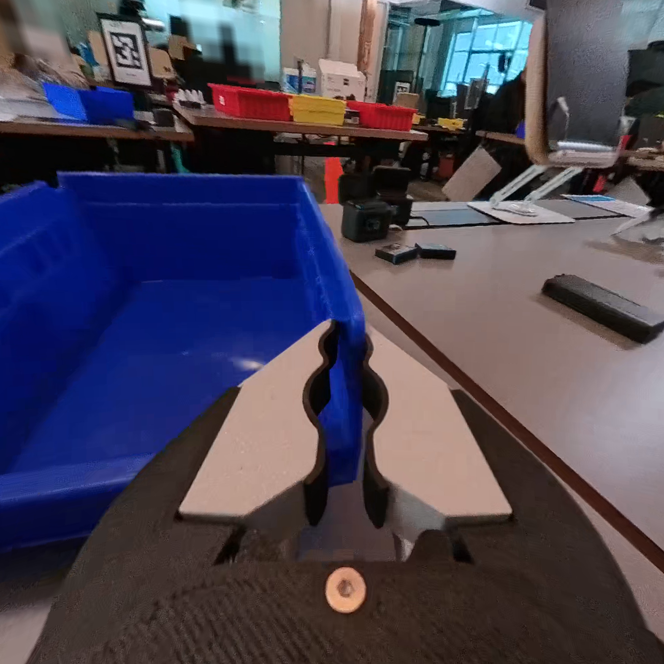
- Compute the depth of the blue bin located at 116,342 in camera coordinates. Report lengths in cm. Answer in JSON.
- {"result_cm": 28.5}
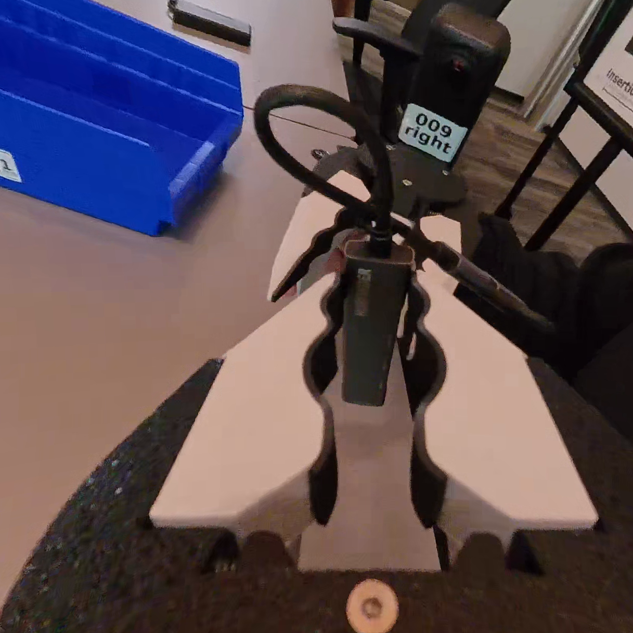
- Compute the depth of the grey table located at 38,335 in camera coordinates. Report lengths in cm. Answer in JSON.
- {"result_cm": 33.6}
